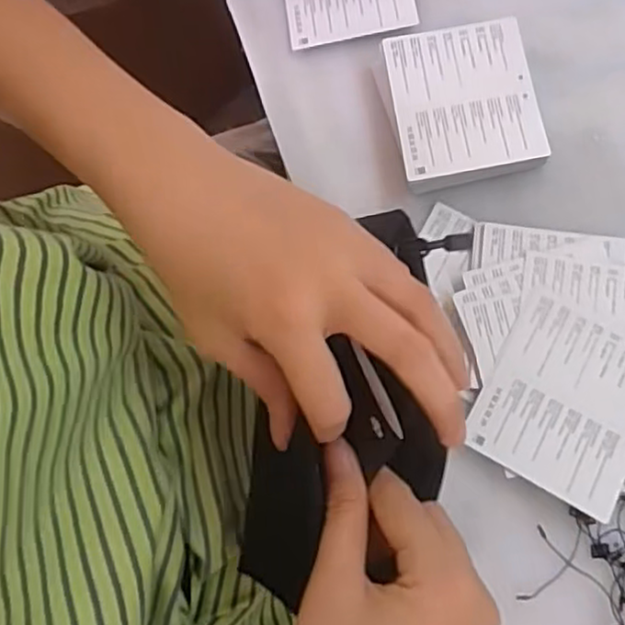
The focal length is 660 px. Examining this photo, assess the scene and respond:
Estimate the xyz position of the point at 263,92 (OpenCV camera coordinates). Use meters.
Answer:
(-0.032, -0.156, 0.453)

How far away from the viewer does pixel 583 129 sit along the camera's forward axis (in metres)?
0.395

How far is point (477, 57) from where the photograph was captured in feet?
1.285

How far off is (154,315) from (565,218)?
24.4 centimetres

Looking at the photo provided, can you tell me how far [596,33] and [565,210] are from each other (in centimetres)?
13.1

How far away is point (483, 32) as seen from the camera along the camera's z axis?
391 mm

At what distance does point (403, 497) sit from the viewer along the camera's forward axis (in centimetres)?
28.4

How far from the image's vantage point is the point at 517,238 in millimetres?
395

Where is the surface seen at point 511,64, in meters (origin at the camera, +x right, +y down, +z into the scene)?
(0.127, -0.159, 0.386)

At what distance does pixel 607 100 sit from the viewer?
0.396m

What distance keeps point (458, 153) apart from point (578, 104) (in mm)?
97

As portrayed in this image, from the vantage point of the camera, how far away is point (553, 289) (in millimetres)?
385

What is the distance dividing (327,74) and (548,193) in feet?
0.566

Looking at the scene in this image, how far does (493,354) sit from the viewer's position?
390mm

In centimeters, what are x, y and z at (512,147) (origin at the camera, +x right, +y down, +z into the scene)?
(12.4, -10.2, 38.1)

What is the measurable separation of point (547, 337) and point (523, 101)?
5.80 inches

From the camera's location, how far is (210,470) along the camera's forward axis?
358 millimetres
